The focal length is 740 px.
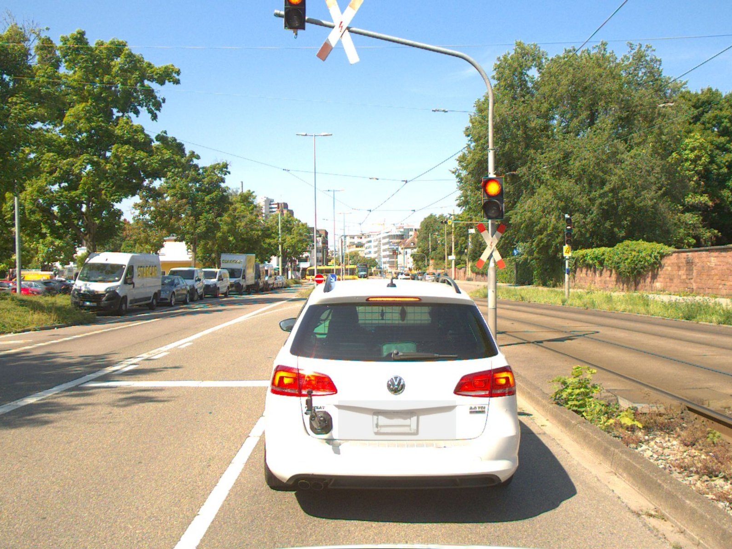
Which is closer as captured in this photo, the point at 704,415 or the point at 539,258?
the point at 704,415

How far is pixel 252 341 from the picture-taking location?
16.4 meters

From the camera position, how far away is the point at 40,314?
2388 cm

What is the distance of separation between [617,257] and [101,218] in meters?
26.7

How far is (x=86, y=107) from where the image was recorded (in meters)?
31.7

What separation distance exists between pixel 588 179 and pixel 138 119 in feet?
101

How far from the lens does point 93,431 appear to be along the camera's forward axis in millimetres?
7201

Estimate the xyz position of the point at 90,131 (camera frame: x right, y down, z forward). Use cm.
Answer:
(-1257, -620, 3391)

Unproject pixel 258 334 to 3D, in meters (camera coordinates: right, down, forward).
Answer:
(-2.64, 1.41, 18.22)

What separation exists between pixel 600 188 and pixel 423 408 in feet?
162

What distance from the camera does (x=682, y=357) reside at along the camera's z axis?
37.8 feet

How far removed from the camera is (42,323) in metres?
23.2

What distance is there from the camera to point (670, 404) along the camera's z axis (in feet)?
24.6

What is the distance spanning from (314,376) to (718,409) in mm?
4458

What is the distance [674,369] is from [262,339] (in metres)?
9.54

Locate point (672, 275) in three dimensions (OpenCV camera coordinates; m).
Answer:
(14.55, 0.03, 34.80)

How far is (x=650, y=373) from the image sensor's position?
9.70 meters

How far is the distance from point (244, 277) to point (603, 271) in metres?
28.0

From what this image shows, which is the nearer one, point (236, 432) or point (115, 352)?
point (236, 432)

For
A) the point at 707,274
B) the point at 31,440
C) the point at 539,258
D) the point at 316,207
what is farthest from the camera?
the point at 539,258

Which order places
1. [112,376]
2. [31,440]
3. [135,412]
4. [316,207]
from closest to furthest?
1. [31,440]
2. [135,412]
3. [112,376]
4. [316,207]

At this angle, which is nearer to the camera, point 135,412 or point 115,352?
point 135,412

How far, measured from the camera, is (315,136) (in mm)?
48858
